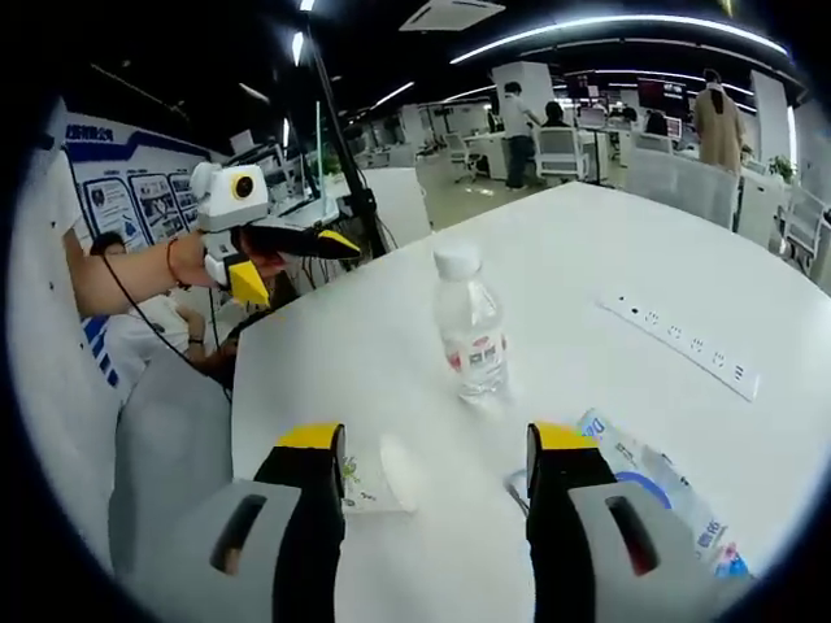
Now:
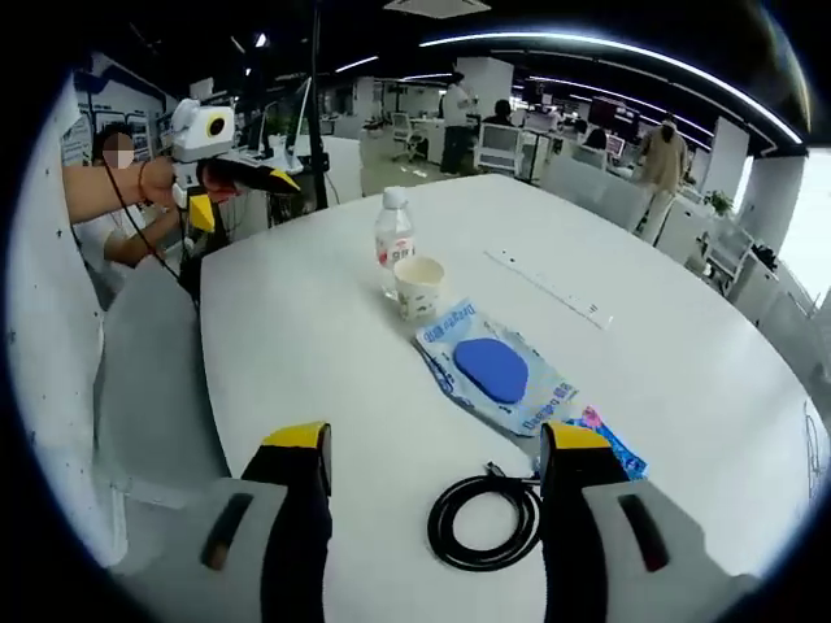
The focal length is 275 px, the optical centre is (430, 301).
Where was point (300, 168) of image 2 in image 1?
[336, 213]
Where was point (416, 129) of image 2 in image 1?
[471, 147]
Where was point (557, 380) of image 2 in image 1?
[706, 520]
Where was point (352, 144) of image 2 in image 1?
[409, 174]
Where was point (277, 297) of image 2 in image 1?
[315, 401]
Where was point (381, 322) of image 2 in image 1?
[460, 452]
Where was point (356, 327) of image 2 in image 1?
[422, 462]
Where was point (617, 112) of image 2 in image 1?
[665, 90]
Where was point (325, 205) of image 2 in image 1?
[382, 251]
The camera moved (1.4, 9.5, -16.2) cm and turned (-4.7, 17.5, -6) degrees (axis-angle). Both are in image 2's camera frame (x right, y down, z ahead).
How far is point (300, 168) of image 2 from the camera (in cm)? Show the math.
Match in image 1: (336, 213)
Lens distortion: too large to triangulate
Depth by eye ≈ 59.8 cm
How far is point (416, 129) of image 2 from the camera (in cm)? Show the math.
Match in image 1: (471, 147)
Lens distortion: too large to triangulate
Depth by eye ≈ 418.9 cm
